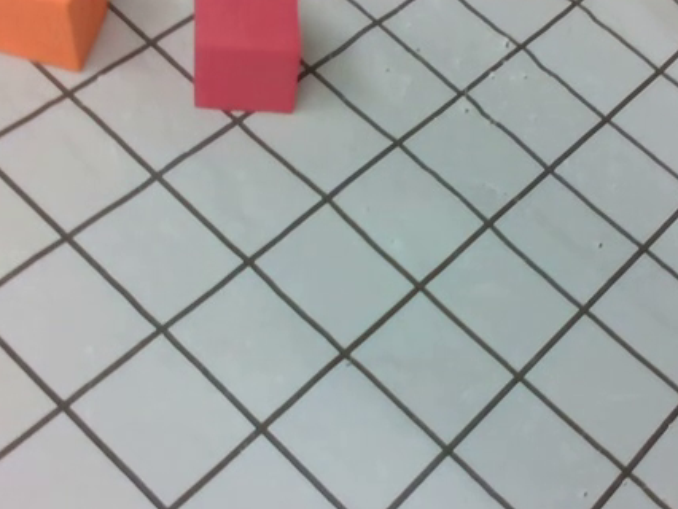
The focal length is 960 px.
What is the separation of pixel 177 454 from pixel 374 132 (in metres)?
0.15

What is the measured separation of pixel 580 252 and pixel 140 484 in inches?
7.26

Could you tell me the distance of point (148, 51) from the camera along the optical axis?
1.272ft

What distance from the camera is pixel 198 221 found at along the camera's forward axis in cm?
35.2

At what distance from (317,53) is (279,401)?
15.3 cm

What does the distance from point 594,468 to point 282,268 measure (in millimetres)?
129

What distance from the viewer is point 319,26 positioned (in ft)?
1.34

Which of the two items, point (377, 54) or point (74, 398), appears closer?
point (74, 398)

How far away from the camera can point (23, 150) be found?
356 millimetres

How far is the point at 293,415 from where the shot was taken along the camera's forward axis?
0.32 m

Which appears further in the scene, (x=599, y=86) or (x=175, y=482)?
(x=599, y=86)

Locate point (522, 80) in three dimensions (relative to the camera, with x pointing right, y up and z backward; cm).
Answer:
(7.8, 7.3, -41.0)

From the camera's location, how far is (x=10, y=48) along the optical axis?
1.223 ft

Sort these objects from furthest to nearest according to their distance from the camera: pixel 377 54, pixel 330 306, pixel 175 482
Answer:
1. pixel 377 54
2. pixel 330 306
3. pixel 175 482

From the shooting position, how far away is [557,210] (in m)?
0.38

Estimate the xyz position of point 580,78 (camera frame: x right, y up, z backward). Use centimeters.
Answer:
(10.3, 7.5, -41.6)

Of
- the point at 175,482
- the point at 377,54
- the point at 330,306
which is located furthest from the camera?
the point at 377,54

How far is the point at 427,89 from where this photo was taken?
0.40 metres

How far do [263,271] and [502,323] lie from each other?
8.9cm

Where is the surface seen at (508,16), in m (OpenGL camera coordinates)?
(0.074, 0.104, -0.428)

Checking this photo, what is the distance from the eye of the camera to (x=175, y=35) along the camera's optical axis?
15.50 inches

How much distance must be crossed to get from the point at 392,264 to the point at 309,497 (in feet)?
0.30
